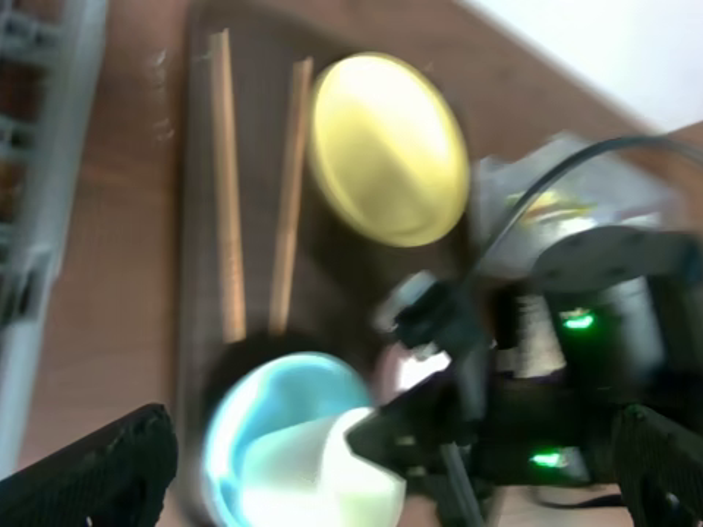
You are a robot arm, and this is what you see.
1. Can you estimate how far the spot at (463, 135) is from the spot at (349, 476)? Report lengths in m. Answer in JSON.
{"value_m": 0.398}
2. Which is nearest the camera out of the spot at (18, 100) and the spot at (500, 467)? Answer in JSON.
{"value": "spot at (500, 467)"}
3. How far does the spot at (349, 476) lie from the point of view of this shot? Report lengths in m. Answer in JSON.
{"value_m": 0.275}
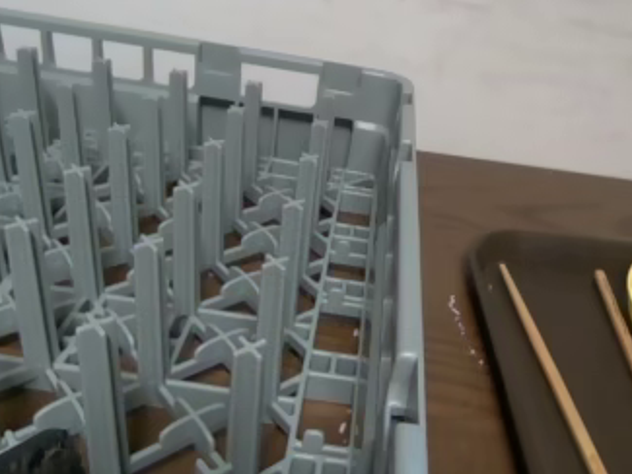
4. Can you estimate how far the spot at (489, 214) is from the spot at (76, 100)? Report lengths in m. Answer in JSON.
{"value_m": 0.325}
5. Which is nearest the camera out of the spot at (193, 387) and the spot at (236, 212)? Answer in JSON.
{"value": "spot at (193, 387)"}
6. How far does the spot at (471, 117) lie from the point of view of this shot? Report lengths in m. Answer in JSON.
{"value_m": 0.587}
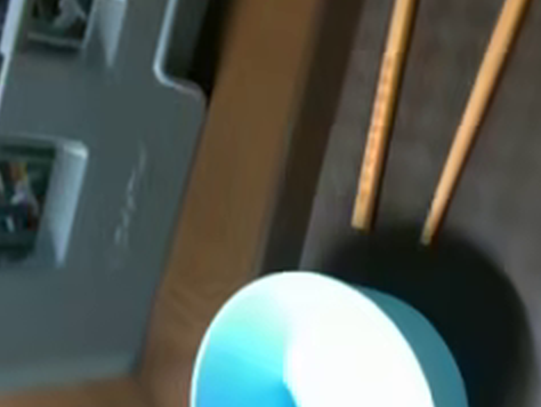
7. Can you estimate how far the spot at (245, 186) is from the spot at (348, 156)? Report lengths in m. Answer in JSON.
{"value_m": 0.063}
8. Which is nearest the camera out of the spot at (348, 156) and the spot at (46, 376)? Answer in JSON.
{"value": "spot at (348, 156)"}
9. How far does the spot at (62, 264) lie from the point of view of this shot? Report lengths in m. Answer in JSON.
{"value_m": 0.366}
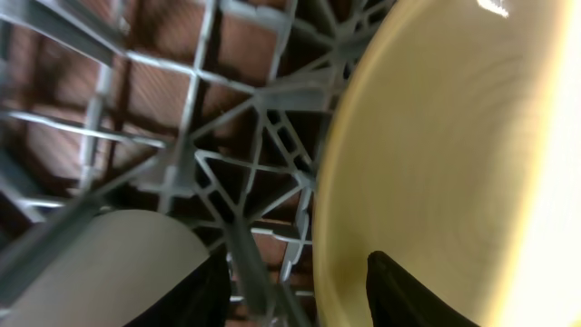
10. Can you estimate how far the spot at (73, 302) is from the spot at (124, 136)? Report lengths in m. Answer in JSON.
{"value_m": 0.075}
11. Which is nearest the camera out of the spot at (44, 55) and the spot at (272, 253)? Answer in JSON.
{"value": "spot at (44, 55)"}
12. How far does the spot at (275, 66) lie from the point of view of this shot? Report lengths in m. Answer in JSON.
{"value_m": 0.159}
